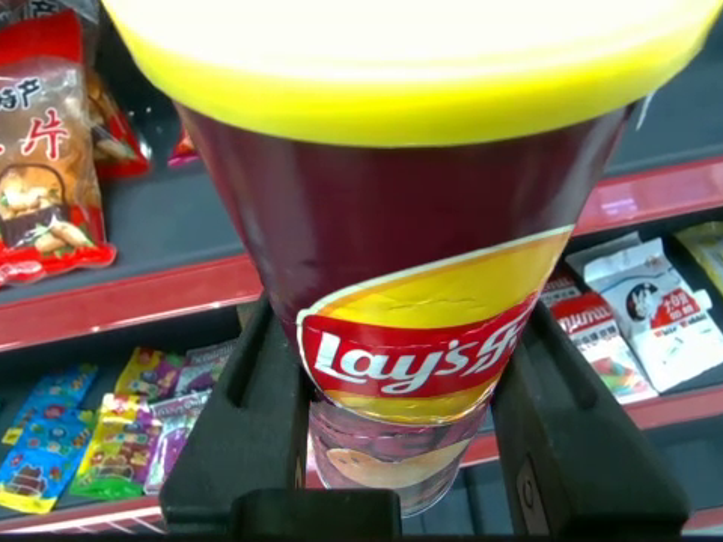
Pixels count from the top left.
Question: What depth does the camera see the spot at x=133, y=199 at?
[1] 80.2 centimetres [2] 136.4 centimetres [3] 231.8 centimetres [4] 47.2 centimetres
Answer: 4

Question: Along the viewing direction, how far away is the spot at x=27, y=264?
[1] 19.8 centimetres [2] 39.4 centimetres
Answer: 2

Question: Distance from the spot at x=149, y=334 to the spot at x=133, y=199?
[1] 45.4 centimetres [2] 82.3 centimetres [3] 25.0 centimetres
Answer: 1

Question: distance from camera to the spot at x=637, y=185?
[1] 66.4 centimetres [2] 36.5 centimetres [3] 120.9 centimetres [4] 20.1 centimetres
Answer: 2

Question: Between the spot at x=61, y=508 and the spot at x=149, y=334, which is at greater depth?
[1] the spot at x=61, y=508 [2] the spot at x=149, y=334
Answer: 2

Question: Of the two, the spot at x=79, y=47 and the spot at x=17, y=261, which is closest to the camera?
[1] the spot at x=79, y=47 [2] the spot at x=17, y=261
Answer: 2

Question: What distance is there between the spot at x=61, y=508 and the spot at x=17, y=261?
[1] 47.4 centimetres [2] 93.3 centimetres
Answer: 1

